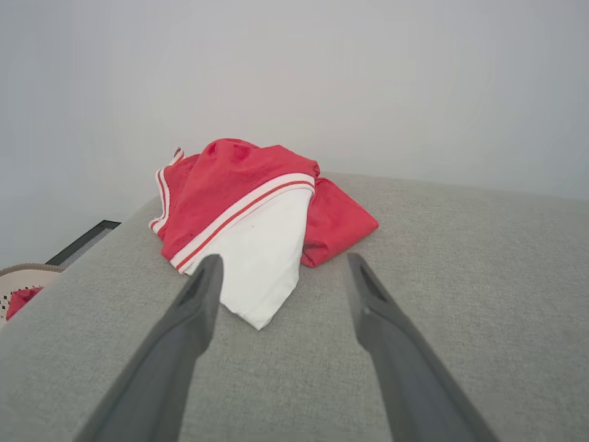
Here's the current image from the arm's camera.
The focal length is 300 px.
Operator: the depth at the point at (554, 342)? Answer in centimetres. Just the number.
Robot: 21.8
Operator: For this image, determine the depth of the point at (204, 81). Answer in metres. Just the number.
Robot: 0.640
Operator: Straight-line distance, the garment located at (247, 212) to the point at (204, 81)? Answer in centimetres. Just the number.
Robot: 49.2
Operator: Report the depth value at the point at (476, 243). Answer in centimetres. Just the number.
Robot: 31.1
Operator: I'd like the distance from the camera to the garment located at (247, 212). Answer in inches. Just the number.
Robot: 10.9
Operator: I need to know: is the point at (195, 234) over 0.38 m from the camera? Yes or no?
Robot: No.
